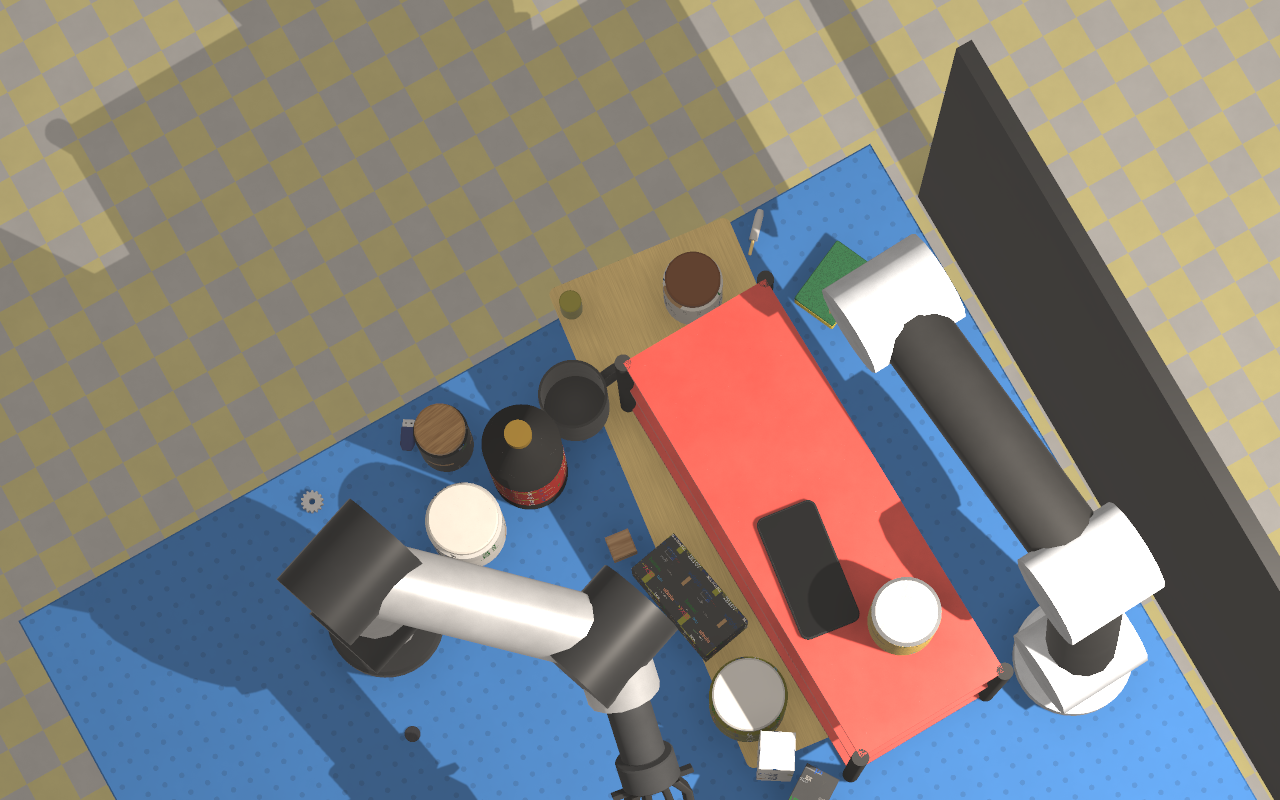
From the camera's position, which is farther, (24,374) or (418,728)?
(24,374)

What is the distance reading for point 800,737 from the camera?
4.567 metres

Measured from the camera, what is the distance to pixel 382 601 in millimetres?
4023

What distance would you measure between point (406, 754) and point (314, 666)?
0.484 ft

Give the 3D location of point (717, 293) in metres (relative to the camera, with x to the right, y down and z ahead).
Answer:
(0.089, -0.122, 4.545)

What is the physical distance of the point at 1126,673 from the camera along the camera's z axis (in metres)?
4.455

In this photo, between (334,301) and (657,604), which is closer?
(657,604)

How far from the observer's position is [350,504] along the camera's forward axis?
4.028m

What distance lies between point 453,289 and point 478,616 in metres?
1.272

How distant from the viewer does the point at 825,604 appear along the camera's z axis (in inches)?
168.55

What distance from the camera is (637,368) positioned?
4332mm

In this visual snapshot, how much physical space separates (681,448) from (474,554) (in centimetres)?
31.7

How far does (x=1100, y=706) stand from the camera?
4534 mm

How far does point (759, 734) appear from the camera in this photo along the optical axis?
446.0 centimetres

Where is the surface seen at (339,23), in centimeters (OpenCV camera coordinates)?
(-40.2, -50.4, 532.9)

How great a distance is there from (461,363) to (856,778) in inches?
39.89

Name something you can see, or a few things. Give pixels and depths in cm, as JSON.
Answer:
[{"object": "box", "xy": [776, 756], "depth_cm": 435.9}, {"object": "can", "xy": [904, 616], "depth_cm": 417.6}]
